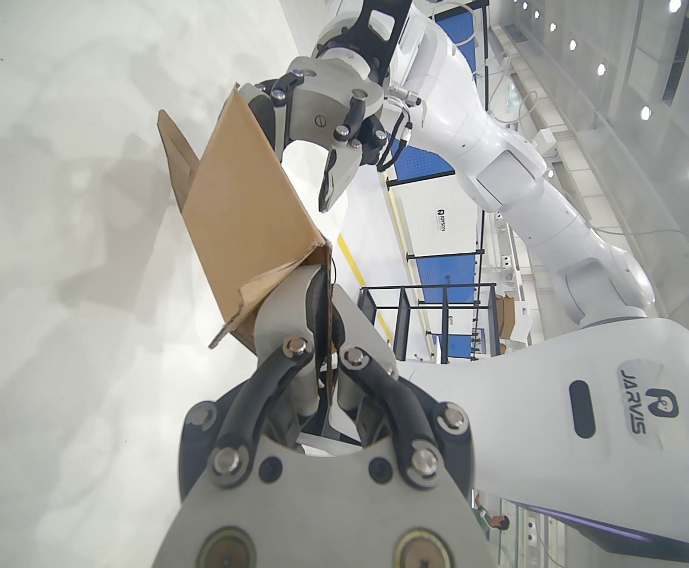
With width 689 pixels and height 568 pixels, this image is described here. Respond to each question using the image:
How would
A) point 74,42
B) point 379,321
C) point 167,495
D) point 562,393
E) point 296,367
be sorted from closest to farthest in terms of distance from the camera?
point 296,367 → point 74,42 → point 167,495 → point 562,393 → point 379,321

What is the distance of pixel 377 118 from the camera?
0.182 meters

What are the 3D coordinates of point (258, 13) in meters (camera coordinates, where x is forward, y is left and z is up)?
(0.354, 0.106, 0.409)

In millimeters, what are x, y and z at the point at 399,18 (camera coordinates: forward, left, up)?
(174, -51, 197)

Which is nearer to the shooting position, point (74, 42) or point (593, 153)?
point (74, 42)

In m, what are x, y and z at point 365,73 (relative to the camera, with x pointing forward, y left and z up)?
(0.192, -0.028, 0.166)

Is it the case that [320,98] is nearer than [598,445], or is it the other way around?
[320,98]

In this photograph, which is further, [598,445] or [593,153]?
[593,153]

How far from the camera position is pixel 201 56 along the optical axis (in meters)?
0.272

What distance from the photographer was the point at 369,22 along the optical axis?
0.603 ft

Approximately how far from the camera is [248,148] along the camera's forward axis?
13.1cm

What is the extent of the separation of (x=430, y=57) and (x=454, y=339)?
4400mm

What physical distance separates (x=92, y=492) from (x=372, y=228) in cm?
277.7

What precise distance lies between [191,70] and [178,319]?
0.268 m

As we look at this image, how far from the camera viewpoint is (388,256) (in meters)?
3.203

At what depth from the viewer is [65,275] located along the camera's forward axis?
6.85 inches

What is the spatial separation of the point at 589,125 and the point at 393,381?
6.077m

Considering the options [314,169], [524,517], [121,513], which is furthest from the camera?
[524,517]

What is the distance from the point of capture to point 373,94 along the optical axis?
17.9cm

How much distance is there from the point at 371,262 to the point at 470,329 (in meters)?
2.264

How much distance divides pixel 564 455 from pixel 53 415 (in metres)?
0.504

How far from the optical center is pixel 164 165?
242 millimetres

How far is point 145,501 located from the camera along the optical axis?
0.703 feet
